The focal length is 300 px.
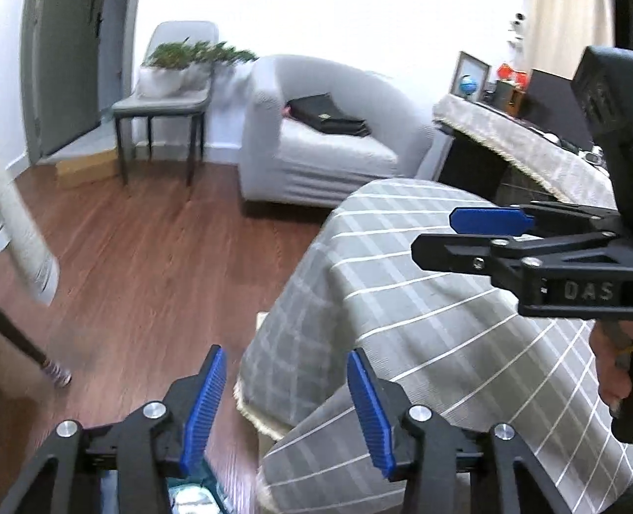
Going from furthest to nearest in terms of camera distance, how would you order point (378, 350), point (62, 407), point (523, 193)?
1. point (523, 193)
2. point (62, 407)
3. point (378, 350)

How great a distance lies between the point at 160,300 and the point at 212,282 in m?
0.175

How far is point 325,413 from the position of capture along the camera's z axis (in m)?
0.184

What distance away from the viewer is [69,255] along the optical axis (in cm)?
81.7

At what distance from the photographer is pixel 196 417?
0.073m

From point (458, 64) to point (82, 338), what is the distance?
7.113 feet

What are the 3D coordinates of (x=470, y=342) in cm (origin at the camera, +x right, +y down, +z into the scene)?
(11.3, 6.0, 19.3)

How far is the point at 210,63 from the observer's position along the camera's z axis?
1.167 m

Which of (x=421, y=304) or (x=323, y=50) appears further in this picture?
(x=323, y=50)

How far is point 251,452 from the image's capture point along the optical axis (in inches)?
20.93

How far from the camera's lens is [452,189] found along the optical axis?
0.463 metres

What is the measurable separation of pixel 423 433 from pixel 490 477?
24 mm

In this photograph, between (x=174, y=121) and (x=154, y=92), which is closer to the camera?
(x=154, y=92)

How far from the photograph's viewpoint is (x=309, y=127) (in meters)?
1.192

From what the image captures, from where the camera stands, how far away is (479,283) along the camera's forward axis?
0.257 m

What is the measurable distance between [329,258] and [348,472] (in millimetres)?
162

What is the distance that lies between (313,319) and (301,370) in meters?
0.060

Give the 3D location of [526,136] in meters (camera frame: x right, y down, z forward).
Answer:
(0.894, -0.515, 0.973)

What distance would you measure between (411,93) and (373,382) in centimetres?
181.6

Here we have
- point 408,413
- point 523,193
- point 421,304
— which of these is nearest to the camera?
point 408,413

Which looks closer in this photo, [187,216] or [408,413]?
[408,413]

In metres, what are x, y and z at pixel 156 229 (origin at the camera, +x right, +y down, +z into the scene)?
(-0.607, -0.114, 1.038)

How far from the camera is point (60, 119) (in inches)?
58.34
